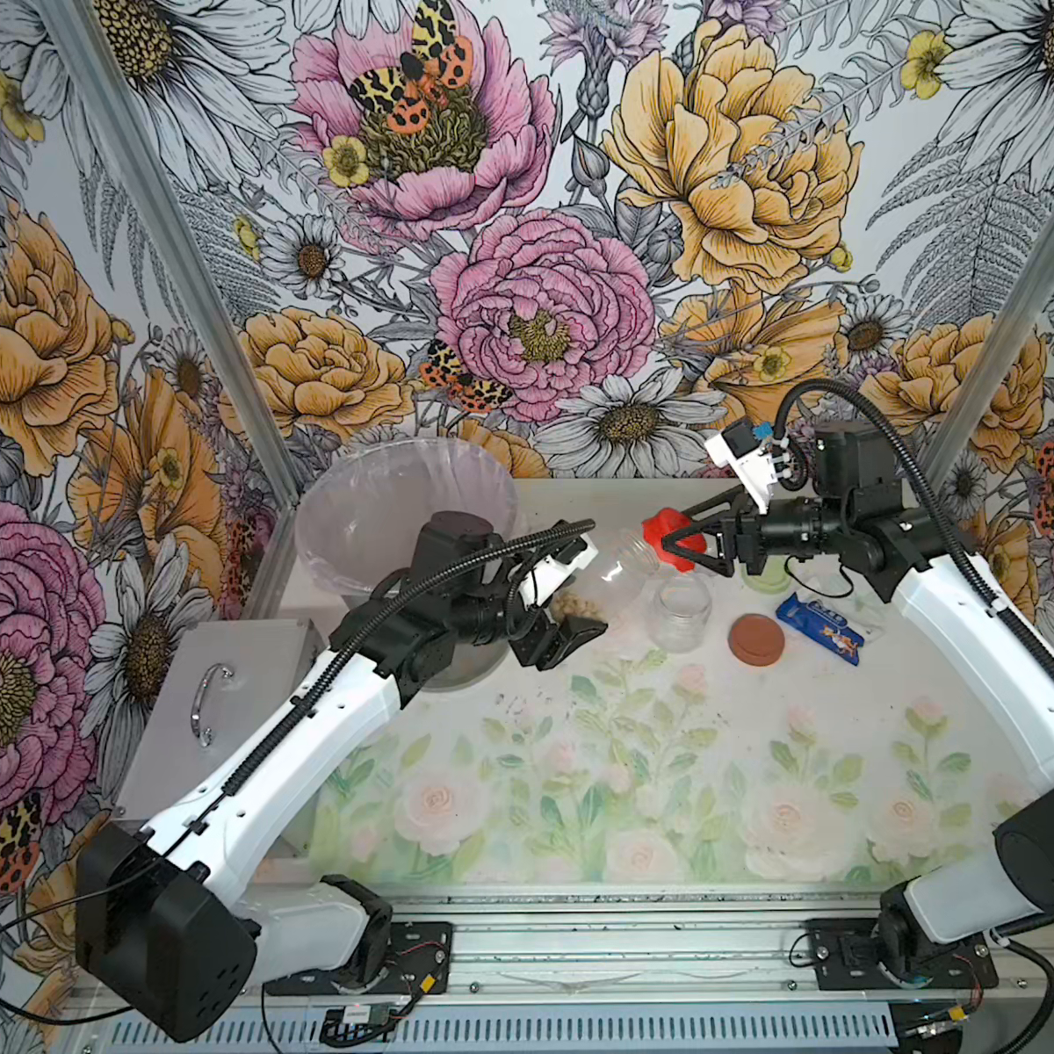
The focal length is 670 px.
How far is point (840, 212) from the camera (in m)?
0.905
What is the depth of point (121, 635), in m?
0.819
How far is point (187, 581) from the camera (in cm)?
95.4
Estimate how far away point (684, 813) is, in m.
0.861
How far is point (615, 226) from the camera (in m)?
0.914
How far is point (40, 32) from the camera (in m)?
0.698
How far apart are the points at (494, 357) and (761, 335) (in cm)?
42.2
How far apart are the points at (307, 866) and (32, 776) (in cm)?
31.0
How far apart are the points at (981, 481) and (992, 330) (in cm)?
24.1
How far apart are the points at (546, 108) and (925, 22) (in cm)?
43.6
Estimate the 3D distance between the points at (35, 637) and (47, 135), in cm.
52.8
